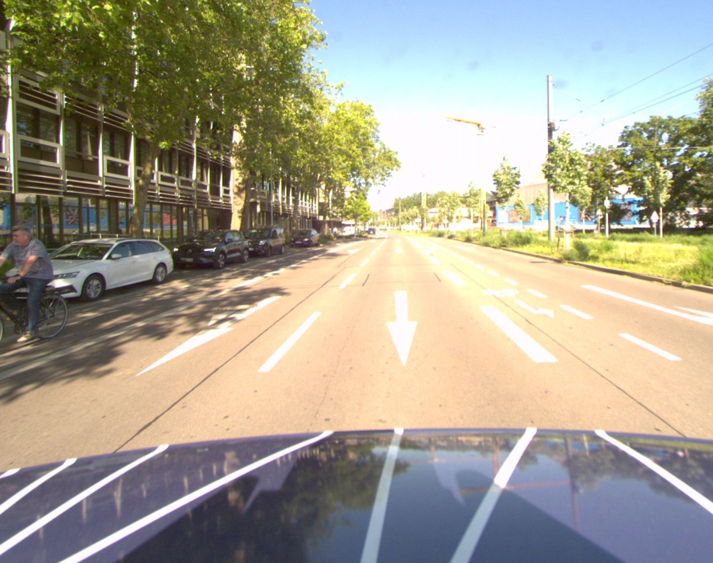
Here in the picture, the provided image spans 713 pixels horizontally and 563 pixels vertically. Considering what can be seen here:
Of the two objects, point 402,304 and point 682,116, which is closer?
point 402,304

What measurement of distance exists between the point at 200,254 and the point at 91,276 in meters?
6.16

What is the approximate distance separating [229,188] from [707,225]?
184 ft

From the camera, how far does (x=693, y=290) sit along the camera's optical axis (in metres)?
7.52

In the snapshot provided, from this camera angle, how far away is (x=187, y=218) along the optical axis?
33.7 m

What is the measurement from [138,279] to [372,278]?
6.74 metres

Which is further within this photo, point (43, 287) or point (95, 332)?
point (95, 332)

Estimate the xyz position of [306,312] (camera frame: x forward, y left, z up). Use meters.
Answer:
(8.19, 0.94, -0.59)

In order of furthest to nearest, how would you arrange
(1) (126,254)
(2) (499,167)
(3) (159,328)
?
1. (2) (499,167)
2. (1) (126,254)
3. (3) (159,328)

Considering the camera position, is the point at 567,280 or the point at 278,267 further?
the point at 278,267

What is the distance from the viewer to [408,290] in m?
10.2

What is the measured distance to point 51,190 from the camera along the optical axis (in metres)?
19.5

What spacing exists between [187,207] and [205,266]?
68.0 ft

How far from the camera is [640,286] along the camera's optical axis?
29.3 feet

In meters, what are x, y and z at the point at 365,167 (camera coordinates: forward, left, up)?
(43.40, -1.28, 12.98)

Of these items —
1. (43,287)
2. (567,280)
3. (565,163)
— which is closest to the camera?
(43,287)

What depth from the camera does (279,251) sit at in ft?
80.4

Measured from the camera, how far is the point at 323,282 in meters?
12.6

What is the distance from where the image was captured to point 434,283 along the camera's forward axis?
11.2m

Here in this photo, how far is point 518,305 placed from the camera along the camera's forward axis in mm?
7728

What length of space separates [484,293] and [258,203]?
33539mm

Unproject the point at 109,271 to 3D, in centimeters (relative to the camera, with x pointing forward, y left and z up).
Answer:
(1085, 620, 34)

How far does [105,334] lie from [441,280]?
27.1 feet
